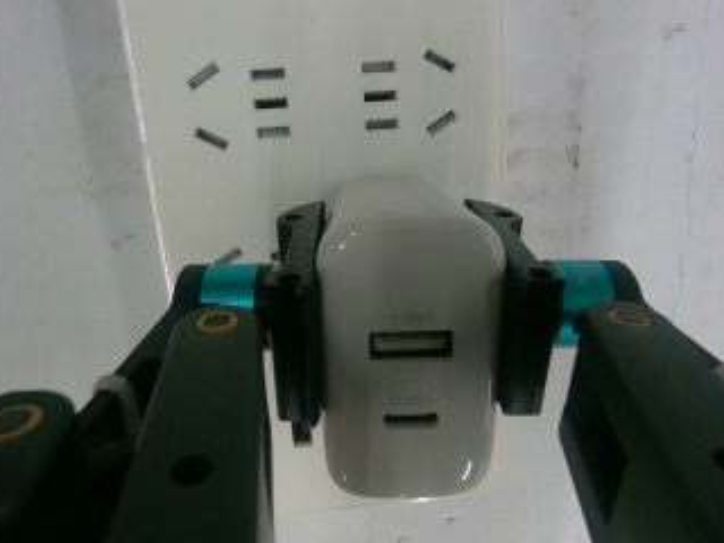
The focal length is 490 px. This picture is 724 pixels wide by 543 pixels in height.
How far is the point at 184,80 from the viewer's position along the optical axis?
0.348 feet

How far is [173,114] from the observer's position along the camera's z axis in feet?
0.353

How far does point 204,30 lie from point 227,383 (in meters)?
0.080

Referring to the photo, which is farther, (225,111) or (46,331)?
(46,331)

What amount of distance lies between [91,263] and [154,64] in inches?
2.65

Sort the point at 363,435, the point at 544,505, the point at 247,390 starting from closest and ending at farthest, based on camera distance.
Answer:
the point at 247,390 < the point at 363,435 < the point at 544,505

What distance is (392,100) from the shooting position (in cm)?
11.1

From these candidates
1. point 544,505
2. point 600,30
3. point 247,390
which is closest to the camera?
point 247,390

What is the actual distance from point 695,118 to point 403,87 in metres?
0.101

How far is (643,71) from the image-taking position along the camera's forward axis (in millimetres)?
145

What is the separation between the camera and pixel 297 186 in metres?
0.113

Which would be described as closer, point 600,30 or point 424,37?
point 424,37

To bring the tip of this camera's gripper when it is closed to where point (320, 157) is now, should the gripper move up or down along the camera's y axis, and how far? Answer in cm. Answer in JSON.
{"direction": "up", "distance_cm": 3.5}

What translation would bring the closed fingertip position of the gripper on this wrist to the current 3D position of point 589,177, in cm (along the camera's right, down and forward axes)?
(6.3, -3.7, 3.9)

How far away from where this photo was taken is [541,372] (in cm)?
8.5

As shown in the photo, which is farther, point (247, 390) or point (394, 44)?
point (394, 44)

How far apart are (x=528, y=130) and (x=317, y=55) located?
0.071 metres

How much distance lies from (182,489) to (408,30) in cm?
9.9

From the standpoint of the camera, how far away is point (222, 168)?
0.364 feet

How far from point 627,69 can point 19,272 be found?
0.189m

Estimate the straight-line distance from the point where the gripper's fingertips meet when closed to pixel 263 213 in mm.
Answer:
37

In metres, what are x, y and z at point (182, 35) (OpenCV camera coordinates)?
(-0.039, -0.051, 0.104)

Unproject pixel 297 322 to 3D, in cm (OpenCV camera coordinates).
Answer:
(-1.0, 0.8, 7.9)

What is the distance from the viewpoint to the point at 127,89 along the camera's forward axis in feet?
0.434

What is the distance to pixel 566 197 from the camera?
0.500 ft

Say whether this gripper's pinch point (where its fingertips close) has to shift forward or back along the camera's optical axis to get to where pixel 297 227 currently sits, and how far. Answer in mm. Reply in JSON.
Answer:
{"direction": "back", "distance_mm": 18}

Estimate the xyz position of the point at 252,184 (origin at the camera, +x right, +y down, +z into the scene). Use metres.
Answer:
(-0.025, -0.020, 0.112)
